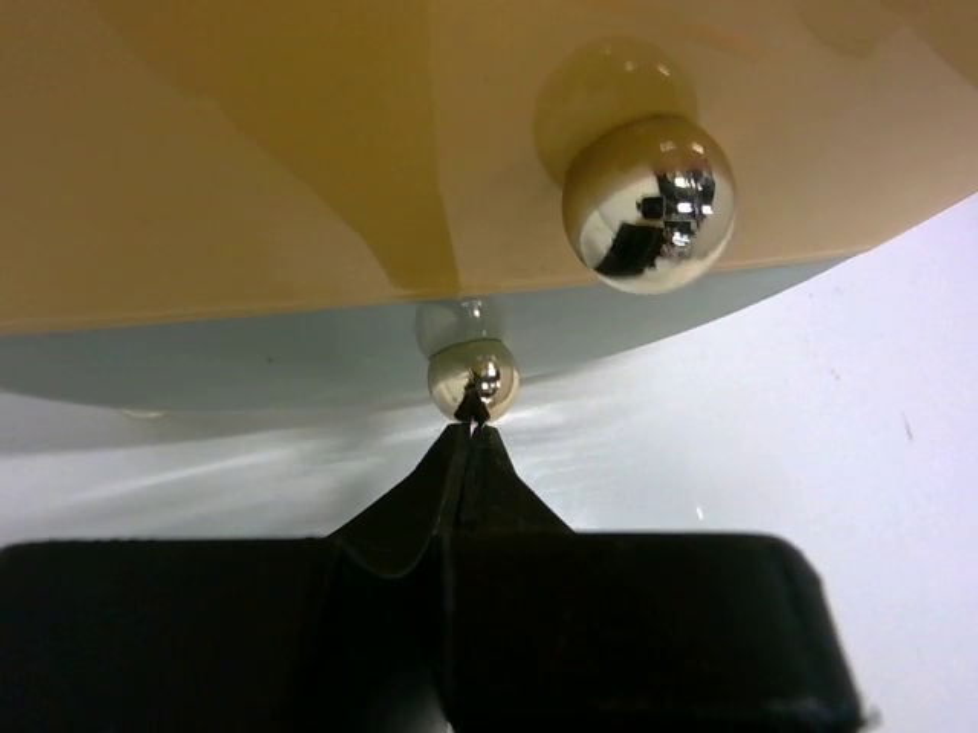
The small round knob located at <647, 190> measures 2.3 cm across.
In this image, the depth of the small round knob located at <647, 190> is roughly 7.6 cm.
